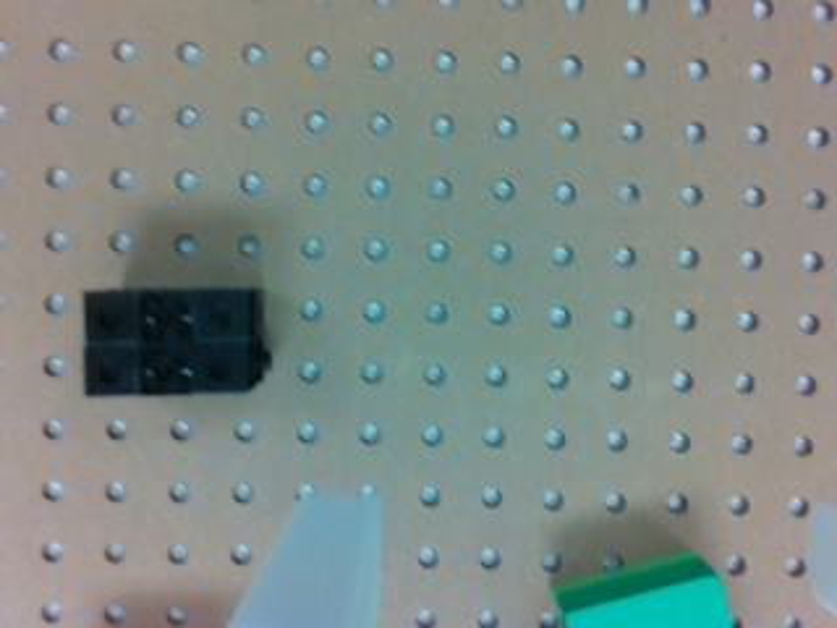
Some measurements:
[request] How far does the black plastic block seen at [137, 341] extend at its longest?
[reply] approx. 2.4 in
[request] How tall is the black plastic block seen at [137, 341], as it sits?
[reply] approx. 1.5 in
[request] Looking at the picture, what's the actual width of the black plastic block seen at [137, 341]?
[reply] approx. 1.4 in
